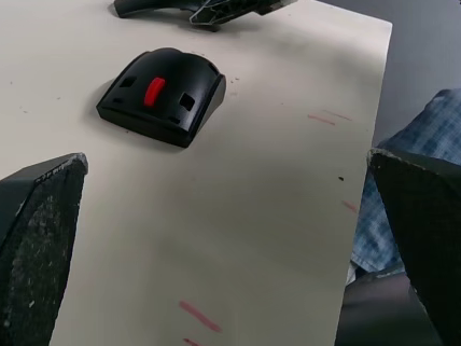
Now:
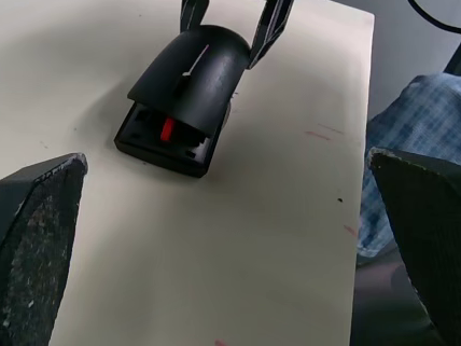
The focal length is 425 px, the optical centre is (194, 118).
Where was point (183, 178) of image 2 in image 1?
[167, 146]
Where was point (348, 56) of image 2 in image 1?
[361, 54]
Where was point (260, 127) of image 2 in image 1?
[258, 108]
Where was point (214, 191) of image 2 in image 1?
[200, 161]
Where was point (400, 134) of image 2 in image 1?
[423, 149]
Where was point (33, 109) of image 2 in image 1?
[18, 79]
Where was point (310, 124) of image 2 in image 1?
[315, 109]
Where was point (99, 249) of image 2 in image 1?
hidden
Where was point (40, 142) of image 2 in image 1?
[19, 107]
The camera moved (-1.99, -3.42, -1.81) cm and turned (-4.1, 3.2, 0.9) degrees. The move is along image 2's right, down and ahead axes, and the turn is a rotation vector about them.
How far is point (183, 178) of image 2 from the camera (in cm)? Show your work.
Match in image 1: (167, 146)
Lens distortion: small
Without the rotation = (167, 146) rotated by (4.1, -3.2, -0.9) degrees = (143, 116)
Parallax in y = 116 - 178 = -62 px
Pixels from centre = 116 - 118 = -2 px
Depth = (focal length * move down - pixels from centre * move ahead) / parallax = (425 * (-3.42) - (-2) * (-1.81)) / (-62) = (-1453.5 - 3.62) / (-62) = -1457.12 / (-62) = 23.5 cm
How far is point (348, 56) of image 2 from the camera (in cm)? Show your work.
Match in image 1: (361, 54)
Lens distortion: small
Without the rotation = (361, 54) rotated by (4.1, -3.2, -0.9) degrees = (335, 22)
Parallax in y = 22 - 56 = -34 px
Pixels from centre = 22 - 118 = -96 px
Depth = (focal length * move down - pixels from centre * move ahead) / parallax = (425 * (-3.42) - (-96) * (-1.81)) / (-34) = (-1453.5 - 173.76) / (-34) = -1627.26 / (-34) = 47.9 cm
